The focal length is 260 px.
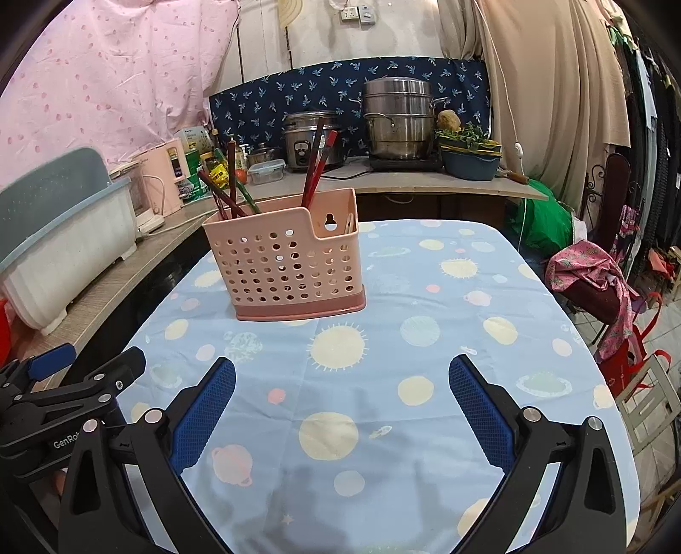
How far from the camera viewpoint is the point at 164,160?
2.095 ft

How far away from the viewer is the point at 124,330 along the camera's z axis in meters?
0.600

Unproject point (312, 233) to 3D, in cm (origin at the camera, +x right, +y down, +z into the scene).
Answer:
(-3.3, -5.7, 28.1)

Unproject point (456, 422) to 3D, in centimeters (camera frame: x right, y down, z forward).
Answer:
(10.2, 12.2, 19.7)

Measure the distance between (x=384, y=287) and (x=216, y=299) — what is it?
0.270 metres

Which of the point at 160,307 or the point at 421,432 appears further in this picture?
the point at 160,307

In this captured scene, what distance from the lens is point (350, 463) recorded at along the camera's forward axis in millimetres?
183

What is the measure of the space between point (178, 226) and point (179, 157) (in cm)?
30.8

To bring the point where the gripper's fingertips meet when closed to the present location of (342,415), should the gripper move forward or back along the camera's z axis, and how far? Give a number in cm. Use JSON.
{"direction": "forward", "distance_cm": 9.5}

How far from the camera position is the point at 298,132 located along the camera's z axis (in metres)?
0.912

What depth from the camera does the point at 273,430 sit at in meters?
0.215

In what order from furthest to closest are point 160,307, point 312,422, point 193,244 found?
point 193,244, point 160,307, point 312,422

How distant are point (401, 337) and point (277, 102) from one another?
4.264 ft

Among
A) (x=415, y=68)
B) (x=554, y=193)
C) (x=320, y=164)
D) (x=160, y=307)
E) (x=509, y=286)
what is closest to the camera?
(x=320, y=164)

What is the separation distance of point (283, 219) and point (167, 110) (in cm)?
114.2

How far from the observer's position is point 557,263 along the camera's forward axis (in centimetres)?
74.4

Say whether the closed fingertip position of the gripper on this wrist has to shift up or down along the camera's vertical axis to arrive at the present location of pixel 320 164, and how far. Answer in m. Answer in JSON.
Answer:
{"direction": "up", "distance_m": 0.179}

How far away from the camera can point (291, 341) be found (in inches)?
12.20

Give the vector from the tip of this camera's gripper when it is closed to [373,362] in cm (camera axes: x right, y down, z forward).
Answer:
(3.2, 4.4, 14.1)

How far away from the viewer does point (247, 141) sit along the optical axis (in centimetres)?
120.7

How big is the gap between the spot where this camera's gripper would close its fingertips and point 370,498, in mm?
133

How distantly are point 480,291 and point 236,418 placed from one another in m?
0.347

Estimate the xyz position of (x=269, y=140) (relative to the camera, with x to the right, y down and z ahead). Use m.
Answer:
(-0.386, -0.767, 1.206)

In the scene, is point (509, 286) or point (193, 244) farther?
point (193, 244)

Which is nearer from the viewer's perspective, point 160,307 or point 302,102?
point 160,307

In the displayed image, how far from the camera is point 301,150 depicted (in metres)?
0.937

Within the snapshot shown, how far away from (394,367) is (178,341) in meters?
0.299
